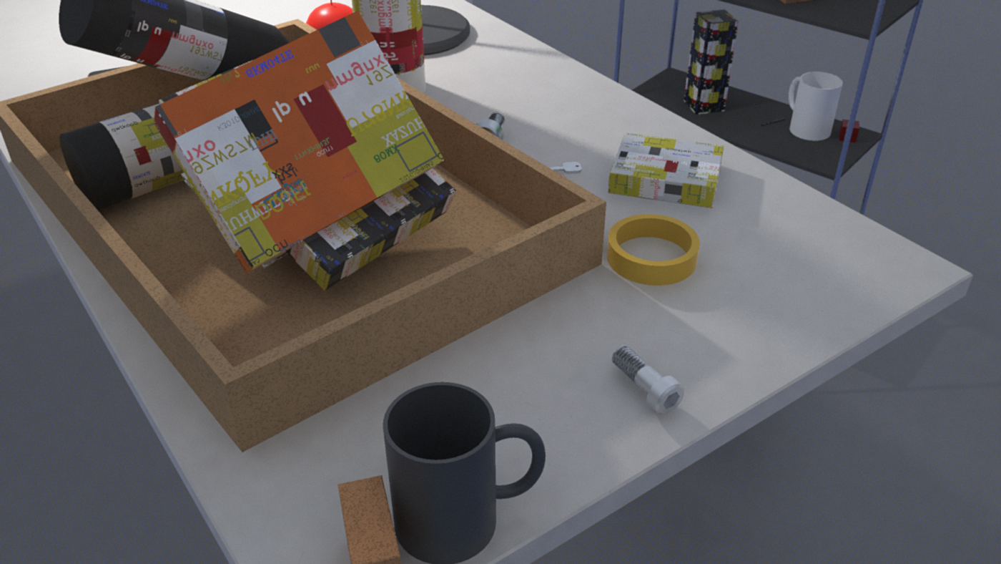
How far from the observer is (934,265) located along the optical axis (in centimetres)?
94.4

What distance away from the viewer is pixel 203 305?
0.892m

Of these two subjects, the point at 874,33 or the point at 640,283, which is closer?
the point at 640,283

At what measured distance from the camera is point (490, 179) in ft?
3.359

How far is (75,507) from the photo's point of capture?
1.886 meters

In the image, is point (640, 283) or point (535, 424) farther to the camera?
point (640, 283)

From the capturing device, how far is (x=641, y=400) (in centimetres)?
79.2

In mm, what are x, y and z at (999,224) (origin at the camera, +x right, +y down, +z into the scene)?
(1437, -166, 2685)

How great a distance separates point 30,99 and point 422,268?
1.738ft

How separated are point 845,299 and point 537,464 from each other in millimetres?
404

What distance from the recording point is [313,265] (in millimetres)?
867

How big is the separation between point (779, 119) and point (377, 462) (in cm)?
149.9

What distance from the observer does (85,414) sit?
2.094m

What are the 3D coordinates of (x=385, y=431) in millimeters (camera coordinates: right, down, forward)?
(-76, 99, 620)

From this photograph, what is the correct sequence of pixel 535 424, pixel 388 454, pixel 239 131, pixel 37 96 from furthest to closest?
1. pixel 37 96
2. pixel 239 131
3. pixel 535 424
4. pixel 388 454

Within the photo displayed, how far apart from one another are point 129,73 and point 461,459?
787 millimetres

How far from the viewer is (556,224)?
87.1 centimetres
